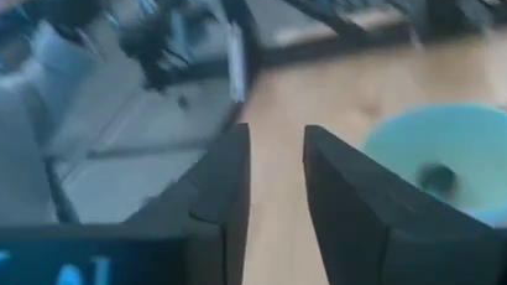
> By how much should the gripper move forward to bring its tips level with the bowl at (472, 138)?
~251mm
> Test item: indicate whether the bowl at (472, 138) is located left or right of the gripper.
right
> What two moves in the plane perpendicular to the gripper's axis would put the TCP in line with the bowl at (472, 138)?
right 218mm, down 125mm
